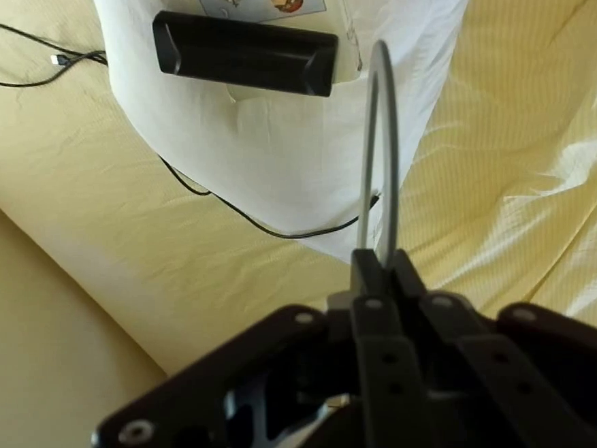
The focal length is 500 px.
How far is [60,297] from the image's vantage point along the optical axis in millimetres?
1329

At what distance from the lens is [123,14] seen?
464 millimetres

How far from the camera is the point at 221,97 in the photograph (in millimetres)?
499

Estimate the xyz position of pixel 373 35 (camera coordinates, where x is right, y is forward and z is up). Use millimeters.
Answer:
(65, 437, 166)

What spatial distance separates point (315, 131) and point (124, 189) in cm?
61.3

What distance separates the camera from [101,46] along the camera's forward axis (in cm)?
73.7

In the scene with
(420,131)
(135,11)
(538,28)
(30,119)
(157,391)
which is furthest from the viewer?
(30,119)

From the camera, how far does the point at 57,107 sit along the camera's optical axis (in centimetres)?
86.8

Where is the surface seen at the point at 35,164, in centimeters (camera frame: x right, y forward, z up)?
(-54.0, 101.9, 12.2)

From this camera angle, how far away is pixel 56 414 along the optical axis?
1280 millimetres

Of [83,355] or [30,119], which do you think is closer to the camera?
[30,119]

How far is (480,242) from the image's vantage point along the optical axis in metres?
0.835

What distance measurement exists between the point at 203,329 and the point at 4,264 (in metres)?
0.542

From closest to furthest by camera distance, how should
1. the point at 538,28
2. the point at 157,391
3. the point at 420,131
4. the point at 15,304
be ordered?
the point at 157,391 → the point at 538,28 → the point at 420,131 → the point at 15,304

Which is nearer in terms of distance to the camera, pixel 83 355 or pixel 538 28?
pixel 538 28

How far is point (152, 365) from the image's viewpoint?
1614 millimetres

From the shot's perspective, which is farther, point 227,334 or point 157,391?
point 227,334

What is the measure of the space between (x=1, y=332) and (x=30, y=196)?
13.57 inches

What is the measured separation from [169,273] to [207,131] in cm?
76.5

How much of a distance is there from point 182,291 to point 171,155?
0.753 m

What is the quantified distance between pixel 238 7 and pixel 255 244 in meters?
0.671

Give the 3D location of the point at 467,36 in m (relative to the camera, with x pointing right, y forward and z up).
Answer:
(0.195, 0.578, 0.217)

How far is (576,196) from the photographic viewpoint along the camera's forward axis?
0.703m
